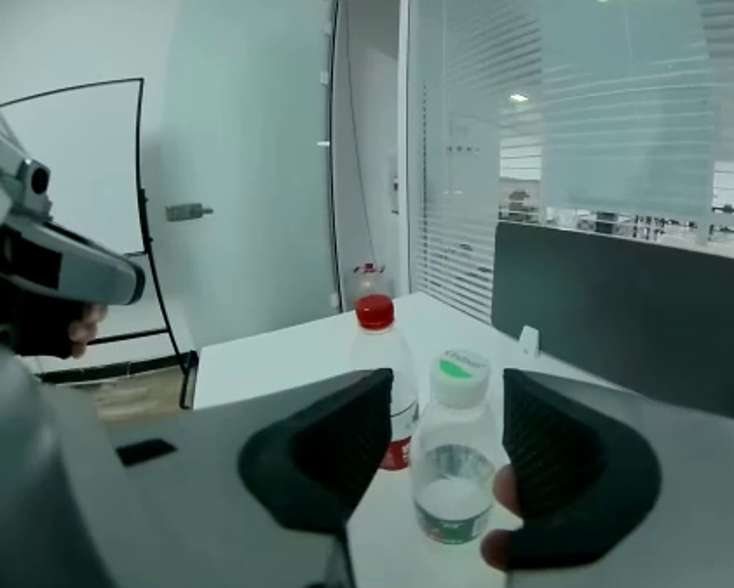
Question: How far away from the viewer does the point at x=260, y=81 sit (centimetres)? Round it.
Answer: around 117 centimetres

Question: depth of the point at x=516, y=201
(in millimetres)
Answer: around 466 millimetres

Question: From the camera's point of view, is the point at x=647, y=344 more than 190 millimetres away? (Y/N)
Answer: Y

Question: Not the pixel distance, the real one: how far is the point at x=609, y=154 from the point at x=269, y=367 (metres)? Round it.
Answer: around 0.73 metres

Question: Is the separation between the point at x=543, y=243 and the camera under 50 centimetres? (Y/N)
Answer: Y

